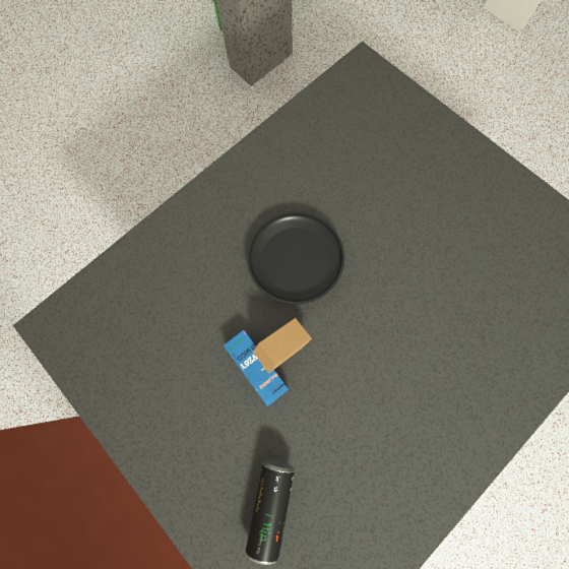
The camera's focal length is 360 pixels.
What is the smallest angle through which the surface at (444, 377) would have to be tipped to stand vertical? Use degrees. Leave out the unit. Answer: 90
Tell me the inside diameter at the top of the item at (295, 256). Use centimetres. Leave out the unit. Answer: 17.7
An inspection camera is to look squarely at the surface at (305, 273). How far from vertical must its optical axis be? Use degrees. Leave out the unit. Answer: 0
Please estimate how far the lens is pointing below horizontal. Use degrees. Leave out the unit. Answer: 75
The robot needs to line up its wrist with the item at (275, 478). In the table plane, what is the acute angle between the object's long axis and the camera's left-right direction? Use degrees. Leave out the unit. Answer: 79
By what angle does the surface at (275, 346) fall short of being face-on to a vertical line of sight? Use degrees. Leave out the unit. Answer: 25
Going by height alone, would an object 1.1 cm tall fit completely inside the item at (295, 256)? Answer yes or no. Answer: Yes.
